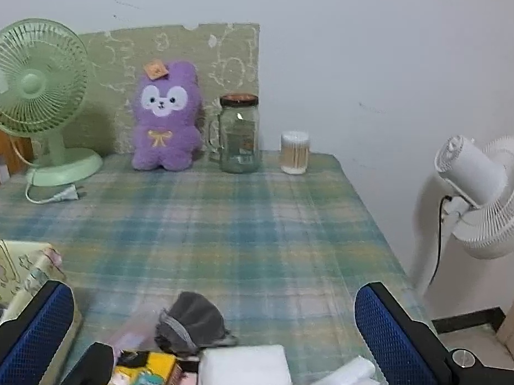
**If someone wrongly assumed the dark grey pouch and the purple plush toy were equally far from the camera, would they underestimate or overestimate how big the purple plush toy is compared with the dark grey pouch?**
underestimate

**Scanning this photo from bottom to top, which do you reach first, the purple plush toy or the dark grey pouch?**
the dark grey pouch

**Judging sizes from this photo as if everything were the same distance away, would you overestimate or underestimate the size of the purple plush toy relative to the dark grey pouch?**
underestimate

**Which direction, left or right, would a camera pan that heads toward the purple plush toy?**
left

